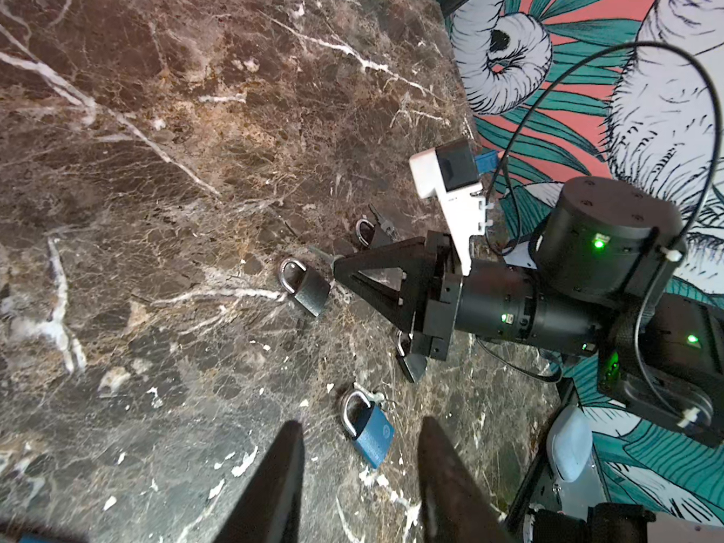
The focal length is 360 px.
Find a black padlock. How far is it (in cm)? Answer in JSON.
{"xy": [310, 293], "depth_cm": 30.7}
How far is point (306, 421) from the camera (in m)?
0.291
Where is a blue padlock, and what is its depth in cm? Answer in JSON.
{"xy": [372, 433], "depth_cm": 31.6}
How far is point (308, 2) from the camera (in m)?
0.408
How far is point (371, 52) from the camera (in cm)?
47.5
